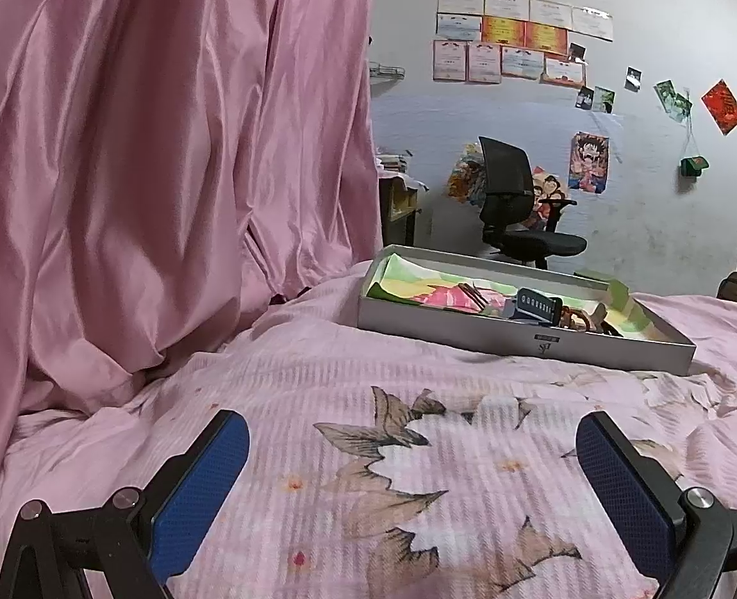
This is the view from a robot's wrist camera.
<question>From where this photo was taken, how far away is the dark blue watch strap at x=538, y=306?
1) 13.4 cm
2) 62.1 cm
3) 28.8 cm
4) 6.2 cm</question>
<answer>3) 28.8 cm</answer>
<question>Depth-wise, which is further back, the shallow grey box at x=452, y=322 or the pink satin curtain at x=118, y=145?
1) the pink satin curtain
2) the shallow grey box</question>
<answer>1) the pink satin curtain</answer>
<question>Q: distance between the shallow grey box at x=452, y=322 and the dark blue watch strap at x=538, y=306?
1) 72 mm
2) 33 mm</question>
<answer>1) 72 mm</answer>
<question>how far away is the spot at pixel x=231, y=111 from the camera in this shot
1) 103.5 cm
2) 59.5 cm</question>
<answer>2) 59.5 cm</answer>
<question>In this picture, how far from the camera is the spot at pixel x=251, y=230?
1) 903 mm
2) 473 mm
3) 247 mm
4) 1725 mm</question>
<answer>1) 903 mm</answer>
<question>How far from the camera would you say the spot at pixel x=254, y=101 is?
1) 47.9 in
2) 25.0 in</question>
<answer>2) 25.0 in</answer>
